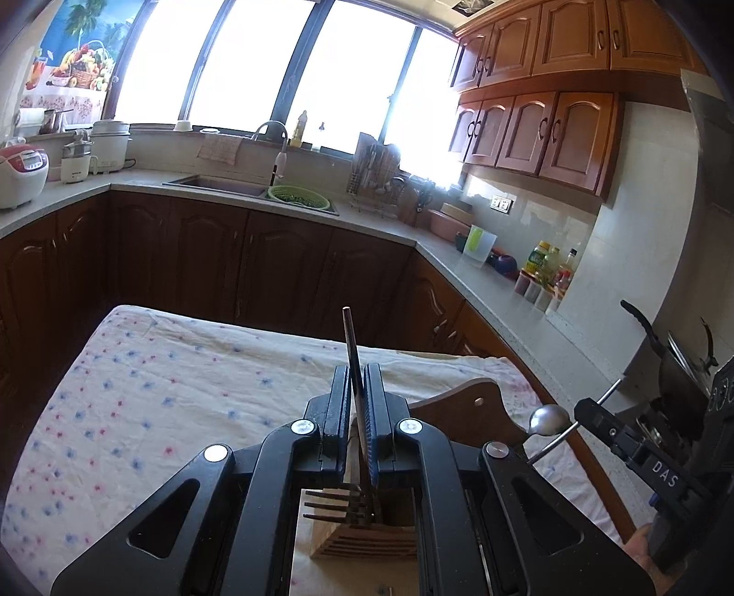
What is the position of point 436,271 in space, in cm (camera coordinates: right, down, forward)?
(31.2, -10.9, 102.0)

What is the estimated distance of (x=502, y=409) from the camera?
16.5cm

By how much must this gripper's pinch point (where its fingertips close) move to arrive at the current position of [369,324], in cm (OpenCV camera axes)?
(8.2, 8.1, 126.4)

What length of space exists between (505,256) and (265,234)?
1104mm

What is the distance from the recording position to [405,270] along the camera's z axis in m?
1.28

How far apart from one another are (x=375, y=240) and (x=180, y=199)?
0.86m

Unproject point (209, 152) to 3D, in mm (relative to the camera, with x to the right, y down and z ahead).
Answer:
(-832, -861, 1333)

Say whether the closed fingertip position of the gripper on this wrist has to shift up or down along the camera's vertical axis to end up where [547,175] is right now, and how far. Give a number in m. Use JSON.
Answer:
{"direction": "up", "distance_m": 0.508}

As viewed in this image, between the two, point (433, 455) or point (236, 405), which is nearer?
point (433, 455)

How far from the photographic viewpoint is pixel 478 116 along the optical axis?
1.25m

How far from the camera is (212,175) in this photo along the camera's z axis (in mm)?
1393

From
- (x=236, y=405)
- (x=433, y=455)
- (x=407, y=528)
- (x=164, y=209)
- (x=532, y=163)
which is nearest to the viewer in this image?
(x=433, y=455)

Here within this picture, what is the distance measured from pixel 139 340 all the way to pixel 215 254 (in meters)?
0.88

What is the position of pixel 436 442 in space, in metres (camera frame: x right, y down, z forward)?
(0.023, 0.038, 0.068)

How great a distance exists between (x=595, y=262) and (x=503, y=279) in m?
0.49

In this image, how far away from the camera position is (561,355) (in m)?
0.58

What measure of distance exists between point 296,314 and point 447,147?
1.37 metres

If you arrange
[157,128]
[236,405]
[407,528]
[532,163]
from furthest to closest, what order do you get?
[157,128] → [532,163] → [236,405] → [407,528]

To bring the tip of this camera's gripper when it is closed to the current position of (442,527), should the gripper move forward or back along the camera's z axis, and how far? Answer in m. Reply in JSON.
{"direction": "back", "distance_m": 0.092}

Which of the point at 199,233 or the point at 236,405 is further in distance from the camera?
the point at 199,233

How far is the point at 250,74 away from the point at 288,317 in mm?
1580

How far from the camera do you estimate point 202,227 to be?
104.1 cm

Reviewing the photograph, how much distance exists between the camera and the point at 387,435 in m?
0.07

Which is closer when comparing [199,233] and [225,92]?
[199,233]

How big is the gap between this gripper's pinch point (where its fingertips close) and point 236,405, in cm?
23.3

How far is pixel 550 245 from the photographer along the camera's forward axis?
3.355 feet

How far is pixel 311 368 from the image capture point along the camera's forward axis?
0.39 m
